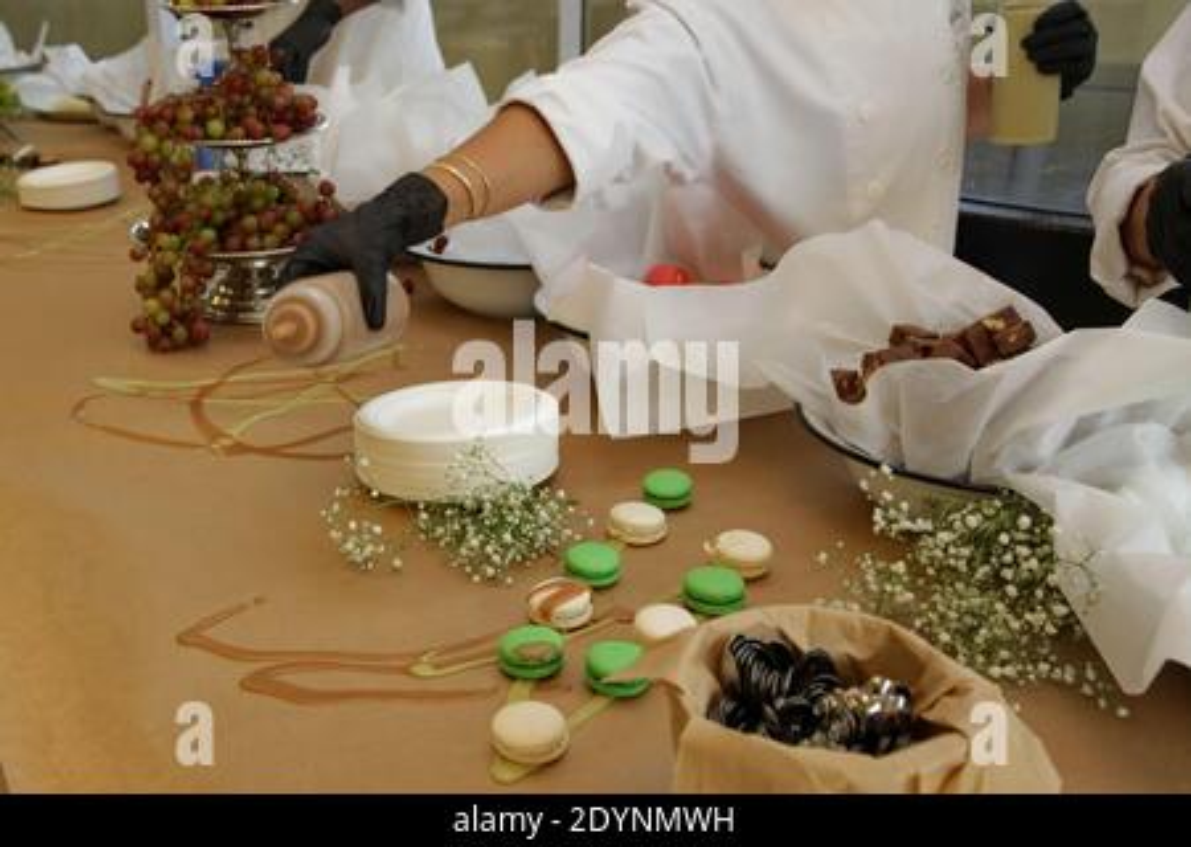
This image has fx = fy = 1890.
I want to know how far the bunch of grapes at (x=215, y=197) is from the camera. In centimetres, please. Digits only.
221.0
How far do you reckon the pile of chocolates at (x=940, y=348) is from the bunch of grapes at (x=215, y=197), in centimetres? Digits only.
93.1
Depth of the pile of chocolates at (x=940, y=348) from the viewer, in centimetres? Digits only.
170.2
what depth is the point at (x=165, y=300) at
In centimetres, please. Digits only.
214.4
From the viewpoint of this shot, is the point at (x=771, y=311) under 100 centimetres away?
no
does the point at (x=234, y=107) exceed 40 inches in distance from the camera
yes
